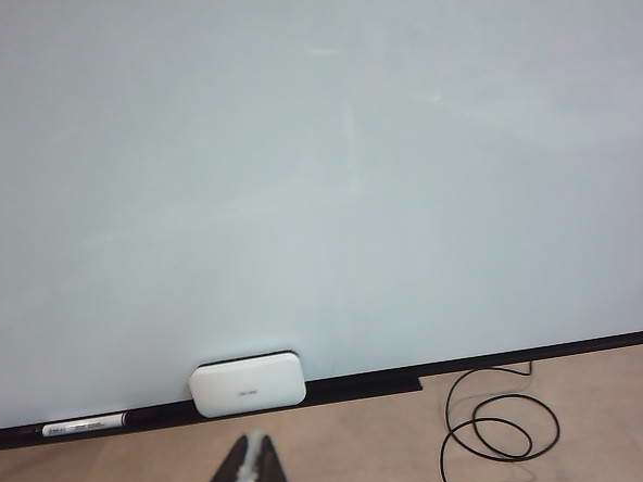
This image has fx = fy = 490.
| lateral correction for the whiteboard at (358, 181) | Right. |
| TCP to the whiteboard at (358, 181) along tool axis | 15.8 inches. |
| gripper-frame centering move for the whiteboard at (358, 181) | Right: 2.3 inches, then down: 4.7 inches. |
